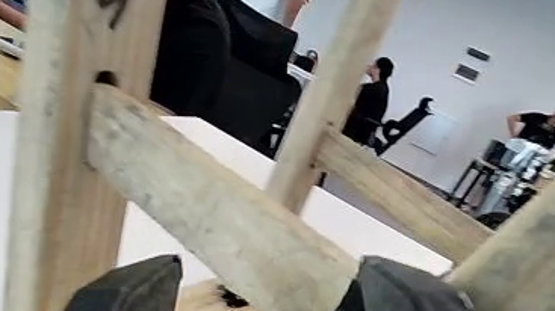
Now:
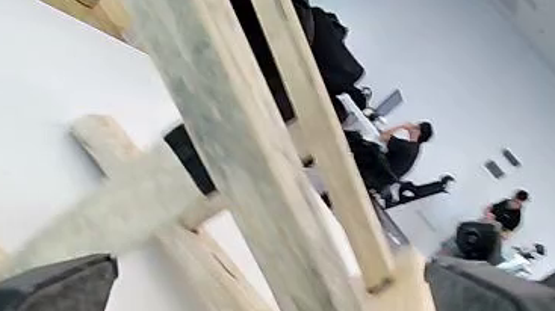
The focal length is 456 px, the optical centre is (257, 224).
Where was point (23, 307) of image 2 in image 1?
on the gripper
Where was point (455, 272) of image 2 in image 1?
on the gripper
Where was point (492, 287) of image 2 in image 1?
on the gripper
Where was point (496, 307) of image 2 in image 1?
on the gripper
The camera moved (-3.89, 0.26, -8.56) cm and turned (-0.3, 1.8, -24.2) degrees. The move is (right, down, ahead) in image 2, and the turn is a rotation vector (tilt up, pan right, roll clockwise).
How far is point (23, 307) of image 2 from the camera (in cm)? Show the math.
In image 1: it moves with the camera, so can't triangulate
Depth ≈ 6.6 cm
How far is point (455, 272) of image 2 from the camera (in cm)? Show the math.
In image 1: it moves with the camera, so can't triangulate
Depth ≈ 8.4 cm
